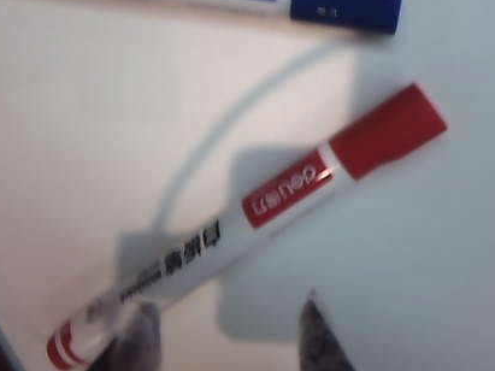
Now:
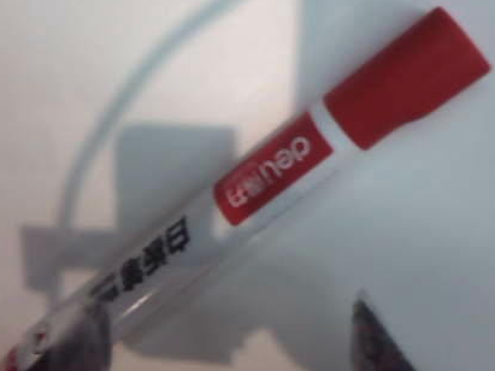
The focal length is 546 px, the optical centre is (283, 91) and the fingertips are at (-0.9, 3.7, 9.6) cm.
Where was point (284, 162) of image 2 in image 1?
[297, 184]
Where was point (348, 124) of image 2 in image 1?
[345, 160]
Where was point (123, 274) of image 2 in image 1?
[166, 262]
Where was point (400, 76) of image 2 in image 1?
[384, 128]
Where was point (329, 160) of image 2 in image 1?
[328, 185]
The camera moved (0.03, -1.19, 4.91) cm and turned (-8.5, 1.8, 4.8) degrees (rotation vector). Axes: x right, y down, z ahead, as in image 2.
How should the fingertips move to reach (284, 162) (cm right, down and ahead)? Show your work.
In image 1: (297, 184)
Lens distortion: small
Corrected for the turn = (297, 184) rotated by (8.5, -1.8, -4.8) degrees = (284, 101)
Shift in y = 101 - 162 = -61 px
Pixels from centre = 101 - 91 = 10 px
Depth = (focal length · move down - pixels from centre · move ahead) / shift = (546 · (-1.19) - 10 · 4.91) / (-61) = (-649.74 - 49.1) / (-61) = -698.84 / (-61) = 11.5 cm
Right of the camera = (x - centre x) · depth / focal length = (284 - 283) · 11.5 / 546 = 0.0 cm
Down from the camera = (y - centre y) · depth / focal length = (162 - 91) · 11.5 / 546 = 1.5 cm
Offset = (right, down, depth) - fingertips = (0.0, 1.5, 11.5) - (-0.9, 3.7, 9.6) = (0.9, -2.2, 1.9) cm
Is that point where the fingertips would close? no
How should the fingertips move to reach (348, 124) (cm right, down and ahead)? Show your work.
In image 1: (345, 160)
Lens distortion: small
Corrected for the turn = (345, 160) rotated by (8.5, -1.8, -4.8) degrees = (329, 74)
Shift in y = 74 - 124 = -50 px
Pixels from centre = 74 - 91 = -17 px
Depth = (focal length · move down - pixels from centre · move ahead) / shift = (546 · (-1.19) - (-17) · 4.91) / (-50) = (-649.74 - (-83.47)) / (-50) = -566.27 / (-50) = 11.3 cm
Right of the camera = (x - centre x) · depth / focal length = (348 - 283) · 11.3 / 546 = 1.3 cm
Down from the camera = (y - centre y) · depth / focal length = (124 - 91) · 11.3 / 546 = 0.7 cm
Offset = (right, down, depth) - fingertips = (1.3, 0.7, 11.3) - (-0.9, 3.7, 9.6) = (2.2, -3.0, 1.7) cm
Is that point where the fingertips would close? no
